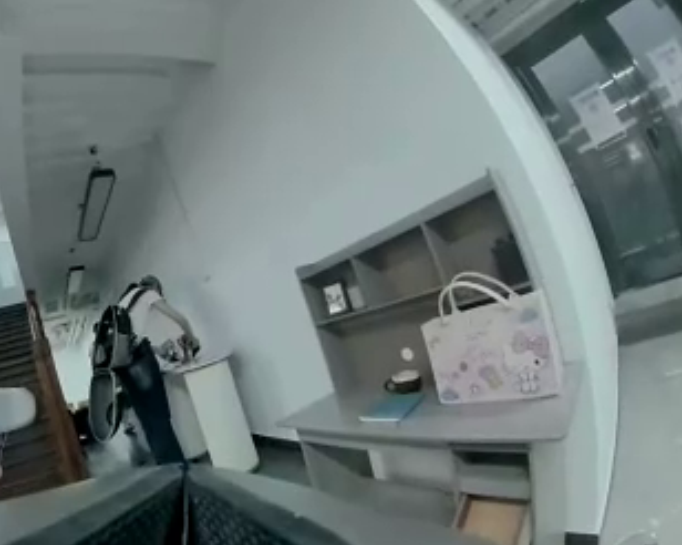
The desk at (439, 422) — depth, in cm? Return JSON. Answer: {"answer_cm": 93.5}
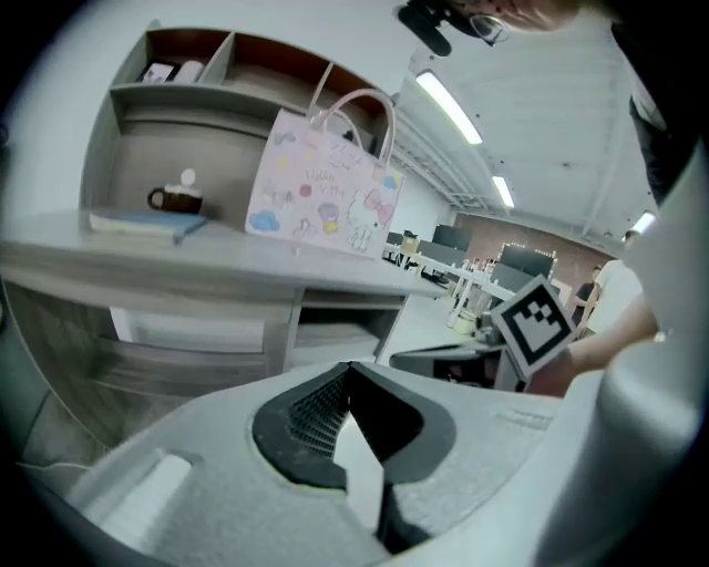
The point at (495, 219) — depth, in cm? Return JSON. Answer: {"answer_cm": 366.5}
